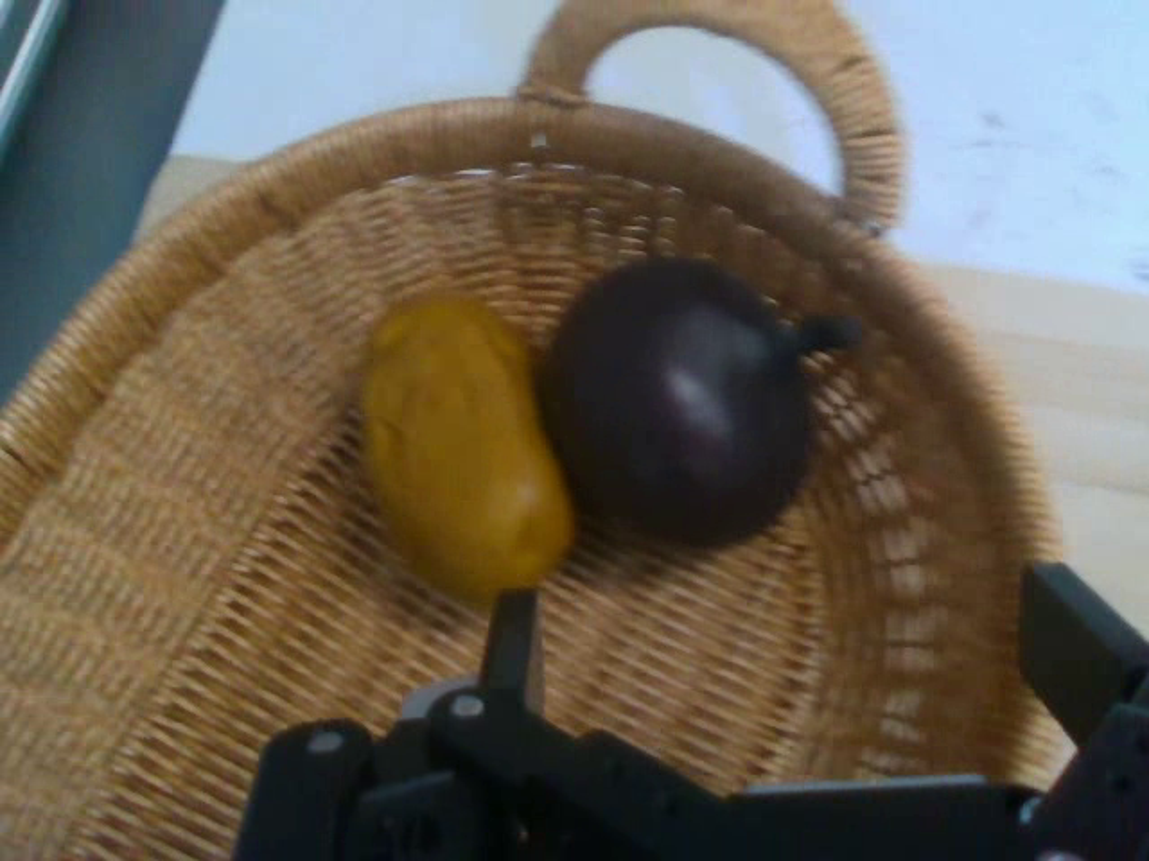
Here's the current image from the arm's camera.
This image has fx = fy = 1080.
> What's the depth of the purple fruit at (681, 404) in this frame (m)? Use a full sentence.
In this image, the depth of the purple fruit at (681, 404) is roughly 0.270 m.
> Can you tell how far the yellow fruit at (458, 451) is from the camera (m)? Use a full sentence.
The distance between the lens and the yellow fruit at (458, 451) is 0.281 m.
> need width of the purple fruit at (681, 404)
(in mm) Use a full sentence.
Side to side, the width of the purple fruit at (681, 404) is about 75 mm.
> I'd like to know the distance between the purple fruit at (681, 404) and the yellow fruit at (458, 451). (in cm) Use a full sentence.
Taking depth into account, the purple fruit at (681, 404) and the yellow fruit at (458, 451) are 5.9 cm apart.
